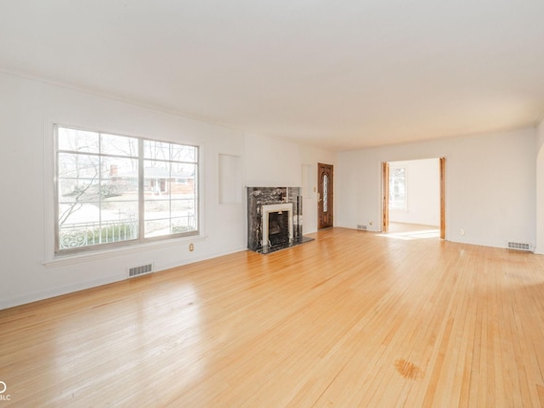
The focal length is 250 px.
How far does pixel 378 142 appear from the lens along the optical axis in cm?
678

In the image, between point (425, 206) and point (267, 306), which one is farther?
point (425, 206)

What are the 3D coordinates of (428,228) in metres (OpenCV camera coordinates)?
(5.17, 0.82, 8.15)

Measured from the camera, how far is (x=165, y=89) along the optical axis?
3.26 meters

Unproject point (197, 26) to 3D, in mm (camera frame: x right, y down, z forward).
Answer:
(-604, -1440, 2005)

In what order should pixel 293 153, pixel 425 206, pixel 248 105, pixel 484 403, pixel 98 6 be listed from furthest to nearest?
pixel 425 206 > pixel 293 153 > pixel 248 105 > pixel 98 6 > pixel 484 403

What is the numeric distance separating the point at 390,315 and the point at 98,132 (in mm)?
4406

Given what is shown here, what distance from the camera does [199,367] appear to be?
1.86 m

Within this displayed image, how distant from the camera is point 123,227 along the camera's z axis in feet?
12.5

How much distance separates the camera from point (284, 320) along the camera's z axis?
2.53 metres

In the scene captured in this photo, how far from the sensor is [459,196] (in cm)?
610

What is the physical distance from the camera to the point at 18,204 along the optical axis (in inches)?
114

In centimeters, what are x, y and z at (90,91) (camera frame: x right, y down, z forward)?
(-243, -151, 332)

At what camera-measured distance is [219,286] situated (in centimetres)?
345

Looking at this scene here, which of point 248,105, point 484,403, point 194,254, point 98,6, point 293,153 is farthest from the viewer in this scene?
point 293,153

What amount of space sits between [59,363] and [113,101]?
325 centimetres

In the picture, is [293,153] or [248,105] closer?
[248,105]

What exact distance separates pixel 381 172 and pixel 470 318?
18.3 feet

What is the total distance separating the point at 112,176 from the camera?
368cm

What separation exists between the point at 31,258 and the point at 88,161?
138 centimetres

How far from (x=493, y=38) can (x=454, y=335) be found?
2.65 meters

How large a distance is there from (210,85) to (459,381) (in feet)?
12.2
